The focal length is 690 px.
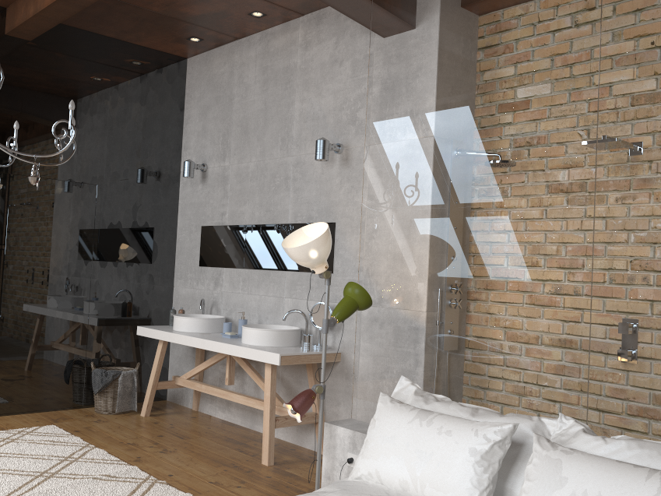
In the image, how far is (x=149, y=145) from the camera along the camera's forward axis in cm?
656

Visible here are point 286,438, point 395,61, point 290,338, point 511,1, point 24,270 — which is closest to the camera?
point 511,1

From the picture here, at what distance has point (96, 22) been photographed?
19.4 ft

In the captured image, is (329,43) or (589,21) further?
(329,43)

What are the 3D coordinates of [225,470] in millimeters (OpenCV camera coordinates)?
(-684, 1448, 4496)

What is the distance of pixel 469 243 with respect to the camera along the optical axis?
3.43m

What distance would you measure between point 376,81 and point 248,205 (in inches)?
88.2

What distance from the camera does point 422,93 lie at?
3713 mm

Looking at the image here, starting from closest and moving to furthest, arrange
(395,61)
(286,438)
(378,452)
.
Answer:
(378,452)
(395,61)
(286,438)

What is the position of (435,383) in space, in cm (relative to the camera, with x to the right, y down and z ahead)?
(54, 69, 353)

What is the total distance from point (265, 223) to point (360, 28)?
1728mm

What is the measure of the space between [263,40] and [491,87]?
9.92 feet

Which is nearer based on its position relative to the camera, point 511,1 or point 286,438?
point 511,1

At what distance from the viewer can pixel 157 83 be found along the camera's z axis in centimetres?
661

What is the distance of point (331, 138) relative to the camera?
17.0 ft

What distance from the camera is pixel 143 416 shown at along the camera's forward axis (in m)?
5.93

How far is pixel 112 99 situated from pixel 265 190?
179 centimetres

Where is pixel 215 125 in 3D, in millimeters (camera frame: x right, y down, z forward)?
(-1066, -1130, 6375)

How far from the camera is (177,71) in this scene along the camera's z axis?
676 centimetres

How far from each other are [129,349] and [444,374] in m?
3.85

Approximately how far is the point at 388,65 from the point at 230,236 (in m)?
2.64

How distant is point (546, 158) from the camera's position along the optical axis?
314 cm

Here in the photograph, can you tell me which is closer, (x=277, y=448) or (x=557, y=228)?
(x=557, y=228)
